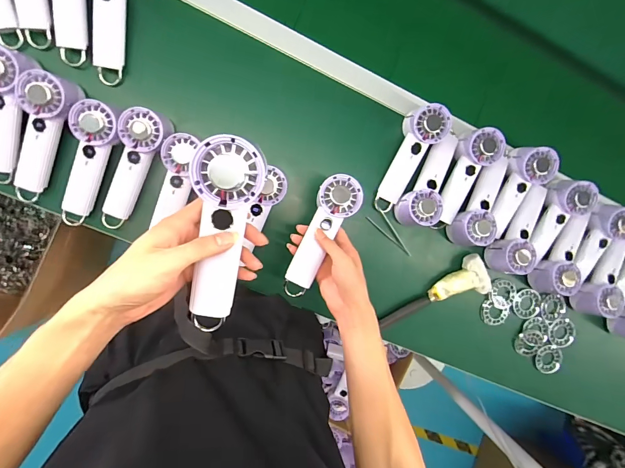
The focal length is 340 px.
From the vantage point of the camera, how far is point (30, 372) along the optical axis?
0.279 metres

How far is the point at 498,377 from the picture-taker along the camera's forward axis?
31.12 inches

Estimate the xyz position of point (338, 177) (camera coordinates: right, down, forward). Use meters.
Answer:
(0.038, -0.084, 0.512)

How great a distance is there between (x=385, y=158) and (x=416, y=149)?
57 mm

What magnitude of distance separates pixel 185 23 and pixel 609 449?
1957 mm

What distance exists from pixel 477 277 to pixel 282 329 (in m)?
0.411

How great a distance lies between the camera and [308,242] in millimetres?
526

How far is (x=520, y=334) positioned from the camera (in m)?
0.736

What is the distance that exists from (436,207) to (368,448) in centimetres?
38.2

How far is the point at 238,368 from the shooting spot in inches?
14.28

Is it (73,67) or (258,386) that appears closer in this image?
(258,386)

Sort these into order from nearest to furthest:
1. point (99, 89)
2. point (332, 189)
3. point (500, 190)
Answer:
1. point (332, 189)
2. point (99, 89)
3. point (500, 190)

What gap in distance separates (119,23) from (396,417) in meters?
0.686

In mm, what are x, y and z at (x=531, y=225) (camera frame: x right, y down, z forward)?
(417, -16, 656)

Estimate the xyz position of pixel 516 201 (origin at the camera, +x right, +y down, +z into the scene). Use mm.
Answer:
(383, -60, 647)

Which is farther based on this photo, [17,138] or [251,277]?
[17,138]

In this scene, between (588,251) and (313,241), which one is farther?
(588,251)

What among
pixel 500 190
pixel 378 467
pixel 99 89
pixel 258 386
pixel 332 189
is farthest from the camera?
pixel 500 190

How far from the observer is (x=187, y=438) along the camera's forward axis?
247 mm

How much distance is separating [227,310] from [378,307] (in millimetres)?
426

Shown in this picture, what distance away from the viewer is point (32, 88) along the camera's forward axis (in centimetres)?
48.7

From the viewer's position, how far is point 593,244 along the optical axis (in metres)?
0.689

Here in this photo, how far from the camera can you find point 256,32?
2.074ft
